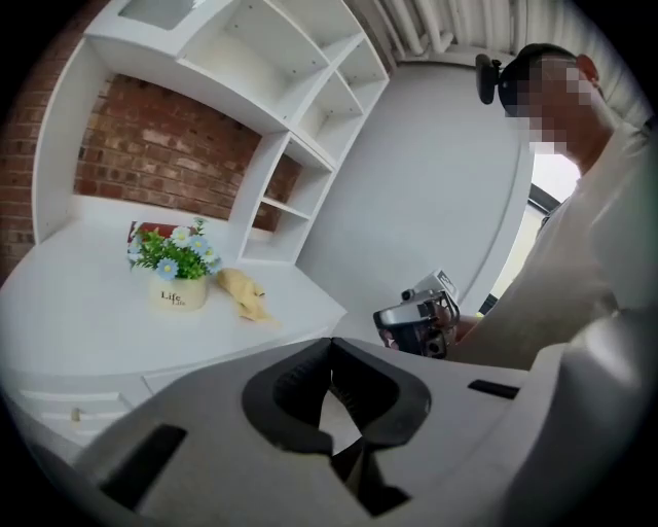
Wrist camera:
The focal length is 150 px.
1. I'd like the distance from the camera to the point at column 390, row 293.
About 80.1 cm
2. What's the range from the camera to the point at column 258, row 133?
About 53.1 cm
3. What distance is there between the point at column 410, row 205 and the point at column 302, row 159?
About 60.4 cm
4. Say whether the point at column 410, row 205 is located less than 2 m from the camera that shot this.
Yes
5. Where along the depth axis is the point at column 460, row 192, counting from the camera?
About 62.2 cm
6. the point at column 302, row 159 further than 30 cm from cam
Yes
